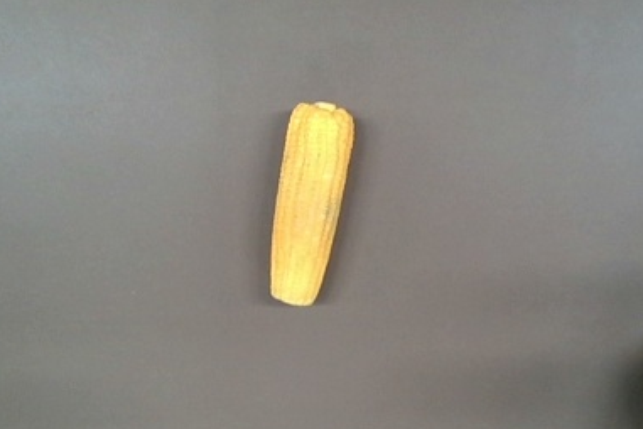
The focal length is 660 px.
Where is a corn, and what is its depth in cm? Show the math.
Pixel: (321, 125)
Opposite edges: (288, 303), (326, 103)
Size in the image = √((326 - 288)² + (303 - 103)²) = 204 px
Physical size ≈ 15.5 cm
Depth = focal length × physical size / size in the image = 660 × 15.5 / 204 = 50.1 cm
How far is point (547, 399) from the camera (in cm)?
56.5
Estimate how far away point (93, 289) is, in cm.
53.6
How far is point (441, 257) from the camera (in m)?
0.541
